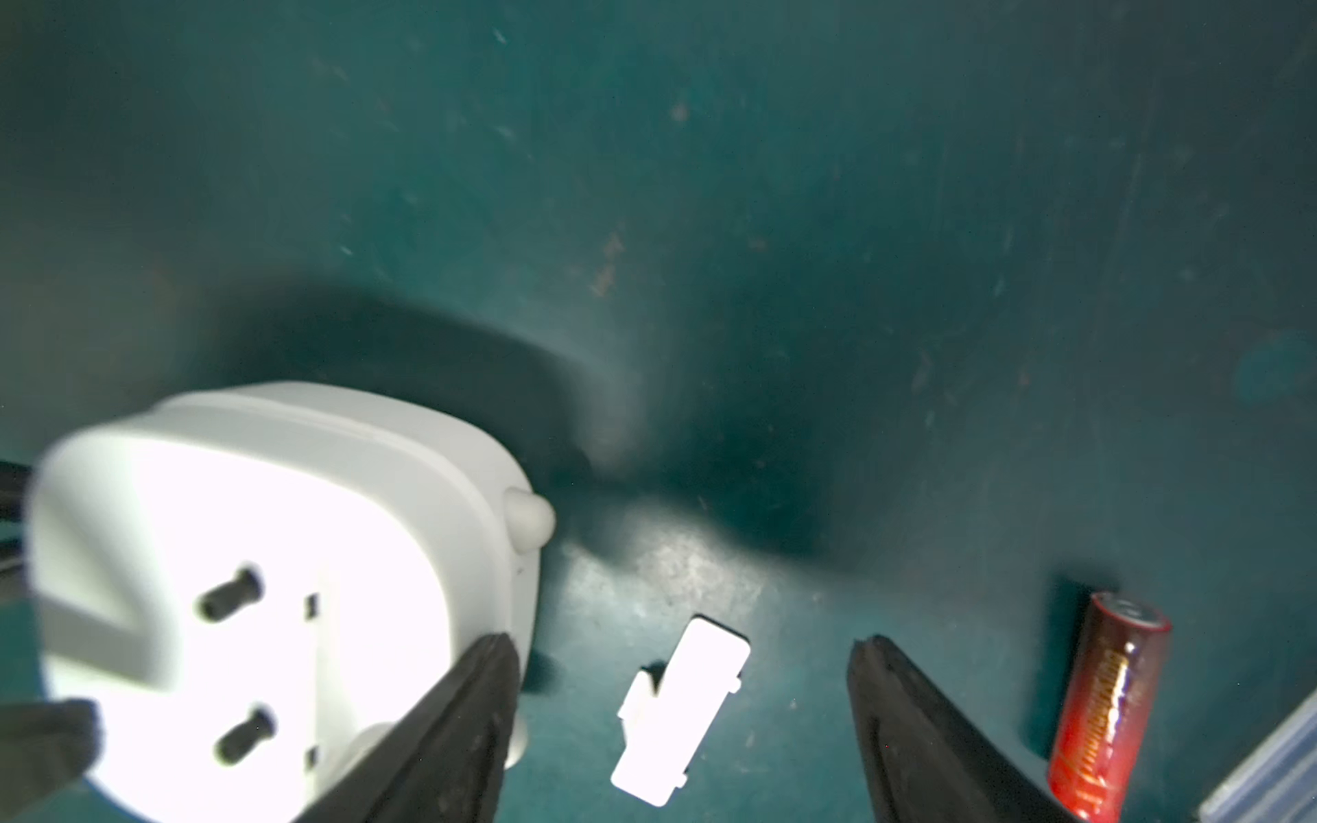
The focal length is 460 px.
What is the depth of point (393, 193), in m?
0.114
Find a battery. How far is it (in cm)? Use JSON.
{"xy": [1108, 705], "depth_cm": 10.7}
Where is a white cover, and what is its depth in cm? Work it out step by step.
Position in the image: (681, 712)
Opposite edges: (631, 683), (709, 728)
Size in pixels = sqrt((709 - 631)**2 + (728 - 683)**2) = 90 px
True size ~ 2.5 cm
Distance = focal length * true size / size in pixels = 460 * 2.5 / 90 = 12.8 cm
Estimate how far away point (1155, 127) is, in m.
0.097
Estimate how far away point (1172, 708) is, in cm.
12.0
